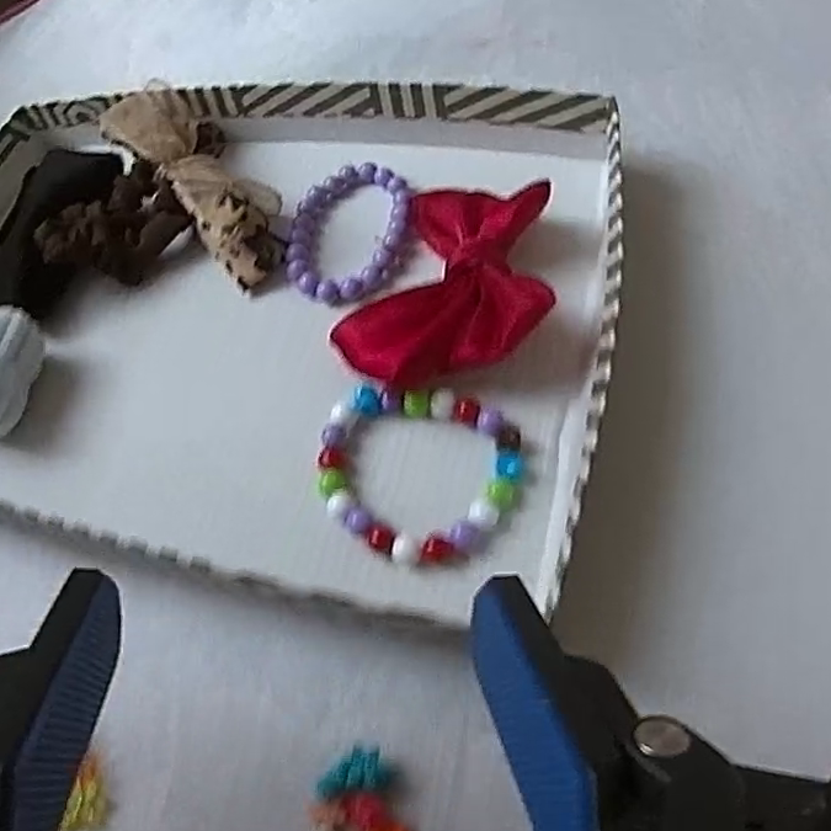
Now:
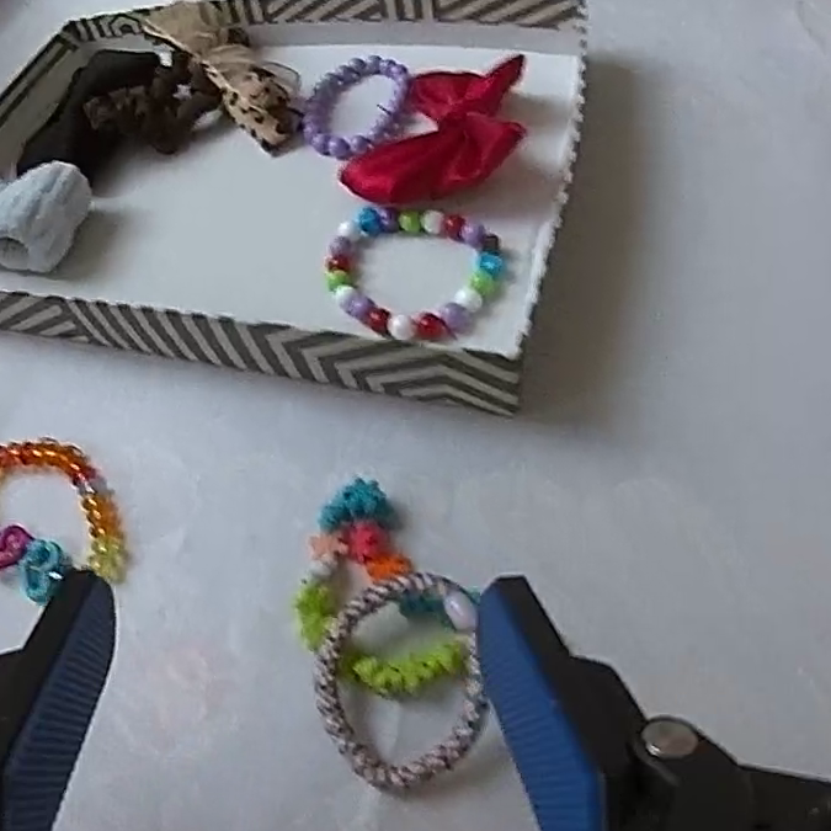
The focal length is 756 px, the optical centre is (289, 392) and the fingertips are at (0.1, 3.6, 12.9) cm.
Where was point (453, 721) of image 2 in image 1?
out of view
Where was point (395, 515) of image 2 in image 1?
[400, 783]
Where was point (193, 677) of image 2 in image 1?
out of view
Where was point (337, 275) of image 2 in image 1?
[331, 476]
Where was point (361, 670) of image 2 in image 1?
out of view
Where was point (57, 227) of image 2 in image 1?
[7, 392]
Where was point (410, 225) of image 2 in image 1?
[415, 408]
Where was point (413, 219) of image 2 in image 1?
[418, 401]
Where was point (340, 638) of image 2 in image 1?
out of view
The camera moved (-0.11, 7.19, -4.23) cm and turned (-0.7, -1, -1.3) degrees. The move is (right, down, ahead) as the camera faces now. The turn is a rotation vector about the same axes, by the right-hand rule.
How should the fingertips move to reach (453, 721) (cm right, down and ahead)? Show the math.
Same point in image 1: out of view, so can't triangulate
Depth by eye ≈ 20.3 cm
Right of the camera ≈ 4.8 cm
Down from the camera ≈ 9.6 cm
From the fingertips = (right, down, depth) − fingertips = (4.8, 9.6, 20.3) − (0.1, 3.6, 12.9) = (4.7, 6.0, 7.4) cm
Between the fingers? no
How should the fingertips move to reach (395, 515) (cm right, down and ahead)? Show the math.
Same point in image 1: (400, 783)
Lens distortion: too large to triangulate
Depth by eye ≈ 24.5 cm
Right of the camera = (x − centre x) × depth ÷ focal length = (395 − 289) × 24.5 ÷ 756 = 3.4 cm
Down from the camera = (y − centre y) × depth ÷ focal length = (515 − 392) × 24.5 ÷ 756 = 4.0 cm
From the fingertips = (right, down, depth) − fingertips = (3.4, 4.0, 24.5) − (0.1, 3.6, 12.9) = (3.3, 0.4, 11.6) cm
Between the fingers? no
